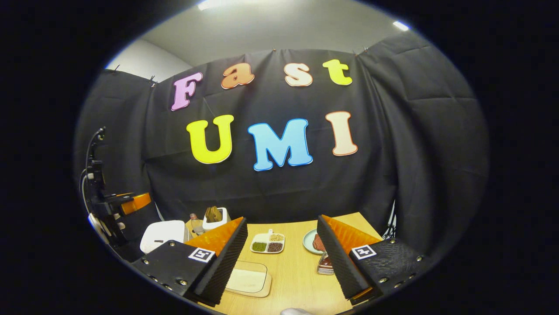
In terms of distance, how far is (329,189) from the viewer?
0.80m

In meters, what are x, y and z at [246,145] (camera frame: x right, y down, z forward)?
(-0.196, -0.098, 0.787)

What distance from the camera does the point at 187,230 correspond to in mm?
450

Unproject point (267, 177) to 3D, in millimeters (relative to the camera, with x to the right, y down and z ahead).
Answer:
(-72, 110, 796)

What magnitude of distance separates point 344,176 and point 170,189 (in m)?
1.22

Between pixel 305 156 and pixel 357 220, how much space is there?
0.51 m

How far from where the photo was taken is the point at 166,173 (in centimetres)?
76.8

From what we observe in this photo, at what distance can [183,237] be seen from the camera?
14.85 inches

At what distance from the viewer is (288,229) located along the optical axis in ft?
2.16

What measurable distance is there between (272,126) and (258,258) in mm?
762

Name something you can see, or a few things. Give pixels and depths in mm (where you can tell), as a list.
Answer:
- flat lidded box (248,279)
- small holder (325,264)
- pale green plate (309,241): 523 mm
- rice cooker (163,235)
- table (292,275)

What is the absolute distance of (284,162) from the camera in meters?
0.80

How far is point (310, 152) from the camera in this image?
0.79m

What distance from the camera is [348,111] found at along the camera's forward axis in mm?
791

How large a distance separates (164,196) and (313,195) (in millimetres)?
1095
